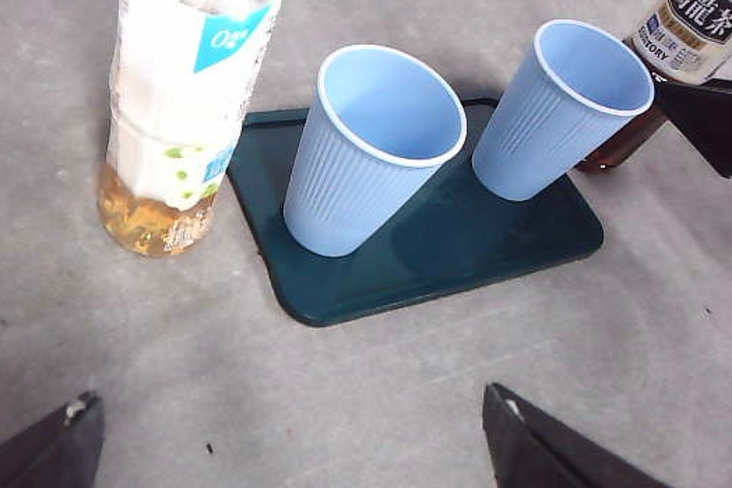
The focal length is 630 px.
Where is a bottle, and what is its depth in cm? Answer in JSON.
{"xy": [199, 4], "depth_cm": 23.5}
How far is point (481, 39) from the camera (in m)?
0.579
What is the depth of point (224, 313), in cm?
36.1
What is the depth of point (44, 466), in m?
0.098
